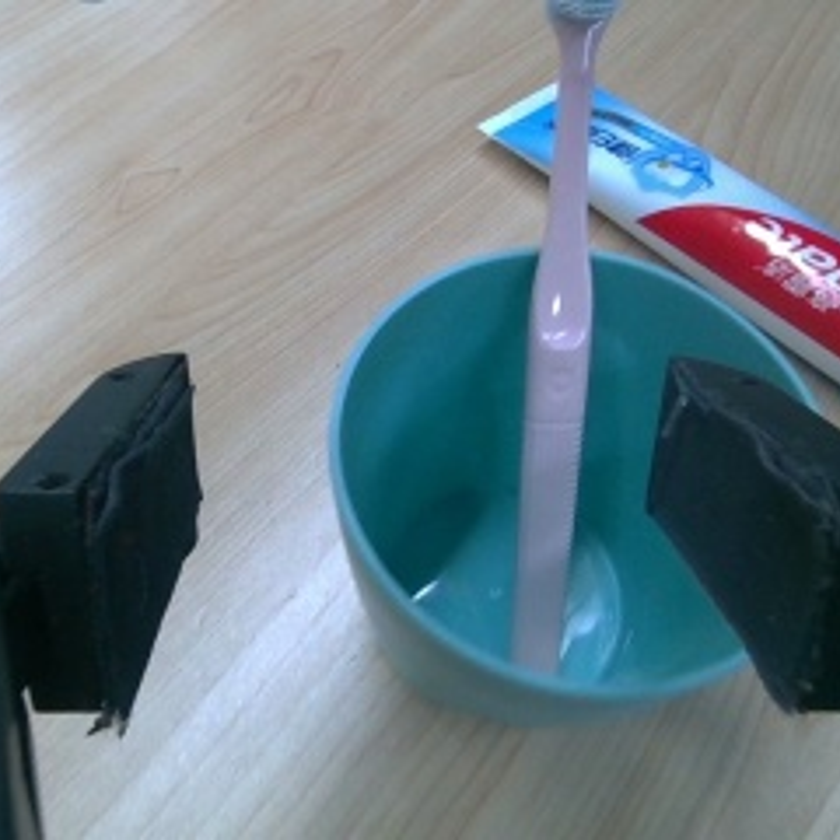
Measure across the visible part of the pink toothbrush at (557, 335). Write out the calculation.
Actual span ≈ 1.2 cm
Endpoints: (529, 334), (588, 338)
Span in the image = √((588 − 529)² + (338 − 334)²) = 59 px
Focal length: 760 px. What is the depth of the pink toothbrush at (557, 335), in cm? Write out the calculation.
Distance = focal length × actual span ÷ span in the image = 760 × 1.2 ÷ 59 = 15.5 cm
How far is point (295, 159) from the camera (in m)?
0.308
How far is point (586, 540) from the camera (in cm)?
21.9
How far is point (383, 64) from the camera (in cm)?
33.7
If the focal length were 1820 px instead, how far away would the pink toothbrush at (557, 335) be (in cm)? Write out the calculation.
Distance = focal length × actual span ÷ span in the image = 1820 × 1.2 ÷ 59 = 37.0 cm
